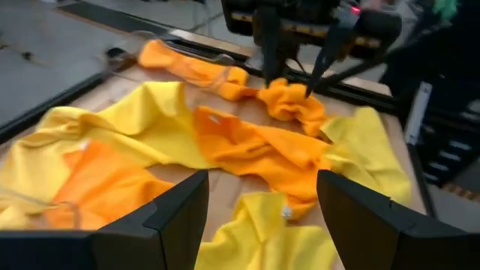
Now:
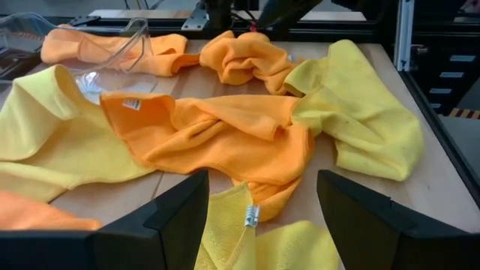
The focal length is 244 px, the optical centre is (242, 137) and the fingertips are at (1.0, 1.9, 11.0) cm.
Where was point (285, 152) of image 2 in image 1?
[311, 179]
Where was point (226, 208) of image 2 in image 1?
[270, 204]
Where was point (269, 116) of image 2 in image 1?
[305, 151]
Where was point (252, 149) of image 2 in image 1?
[287, 171]
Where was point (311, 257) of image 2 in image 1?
[317, 250]
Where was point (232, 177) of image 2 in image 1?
[271, 186]
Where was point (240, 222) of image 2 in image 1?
[277, 215]
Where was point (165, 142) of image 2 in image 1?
[229, 150]
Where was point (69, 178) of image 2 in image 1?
[163, 156]
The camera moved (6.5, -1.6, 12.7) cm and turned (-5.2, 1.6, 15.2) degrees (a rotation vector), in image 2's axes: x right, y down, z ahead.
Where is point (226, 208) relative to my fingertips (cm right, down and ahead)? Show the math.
Same point in image 1: (270, 204)
Lens distortion: small
Without the rotation = (270, 204) rotated by (5.2, -1.6, -15.2) degrees = (276, 172)
Disparity in x = 276 - 226 = 50 px
Pixels from centre = 276 - 242 = 34 px
Depth = (focal length × move right - pixels from centre × move ahead) / disparity = (244 × 6.5 - 34 × 12.7) / 50 = (1586 - 431.8) / 50 = 1154.2 / 50 = 23.1 cm
Right of the camera = (x - centre x) × depth / focal length = (226 - 242) × 23.1 / 244 = -1.5 cm
Down from the camera = (y - centre y) × depth / focal length = (208 - 137) × 23.1 / 244 = 6.7 cm
From the fingertips = (right, down, depth) - fingertips = (-1.5, 6.7, 23.1) - (1.0, 1.9, 11.0) = (-2.5, 4.8, 12.1) cm
If I closed now, would that point be between the fingertips? no
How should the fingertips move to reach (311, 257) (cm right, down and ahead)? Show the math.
Same point in image 1: (317, 250)
Lens distortion: small
Without the rotation = (317, 250) rotated by (5.2, -1.6, -15.2) degrees = (330, 202)
Disparity in y = 202 - 257 = -55 px
Pixels from centre = 202 - 137 = 65 px
Depth = (focal length × move down - pixels from centre × move ahead) / disparity = (244 × (-1.6) - 65 × 12.7) / (-55) = (-390.4 - 825.5) / (-55) = -1215.9 / (-55) = 22.1 cm
Right of the camera ≈ 6.4 cm
Down from the camera ≈ 11.1 cm
From the fingertips = (right, down, depth) - fingertips = (6.4, 11.1, 22.1) - (1.0, 1.9, 11.0) = (5.4, 9.2, 11.1) cm
If I closed now, would that point be between the fingertips? no
